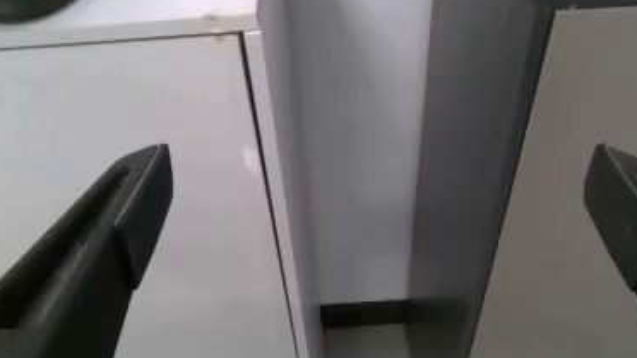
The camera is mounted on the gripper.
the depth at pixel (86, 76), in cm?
It's roughly 38.5 cm from the lens.
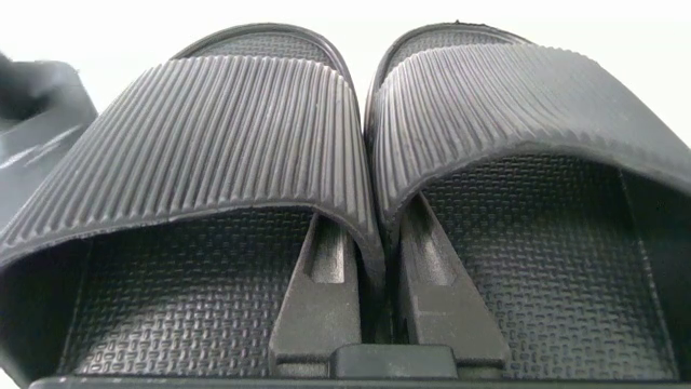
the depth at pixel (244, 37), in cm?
It's roughly 13.0 cm from the lens.
